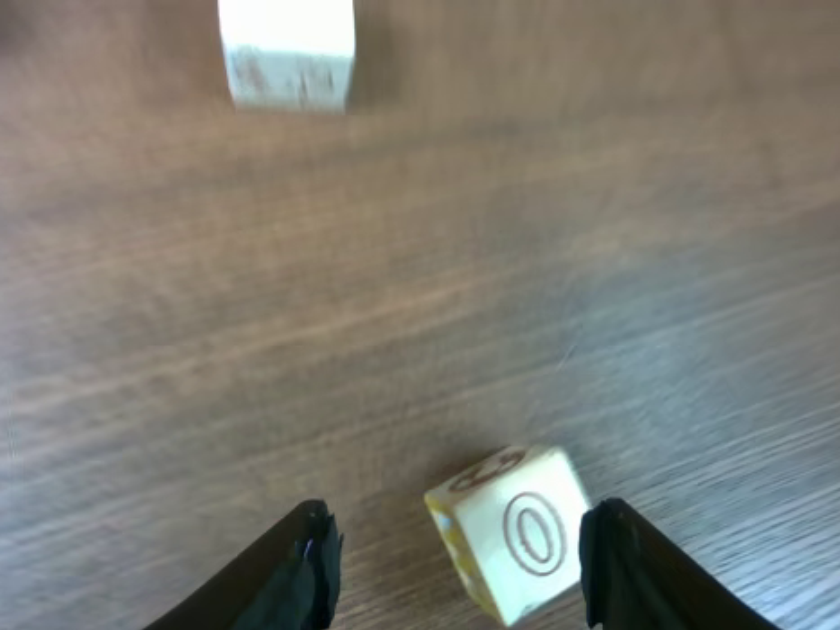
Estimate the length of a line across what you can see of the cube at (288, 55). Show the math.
Physical size ≈ 3.1 cm
Opposite edges: (225, 55), (353, 55)
Apparent size = 353 − 225 = 128 px
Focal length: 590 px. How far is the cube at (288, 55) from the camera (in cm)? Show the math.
Depth = focal length × physical size / apparent size = 590 × 3.1 / 128 = 14.3 cm
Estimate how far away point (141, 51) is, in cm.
15.3
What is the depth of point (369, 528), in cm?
15.0
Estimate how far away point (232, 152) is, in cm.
15.6
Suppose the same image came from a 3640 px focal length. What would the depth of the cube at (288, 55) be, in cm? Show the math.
Depth = focal length × physical size / apparent size = 3640 × 3.1 / 128 = 88.2 cm
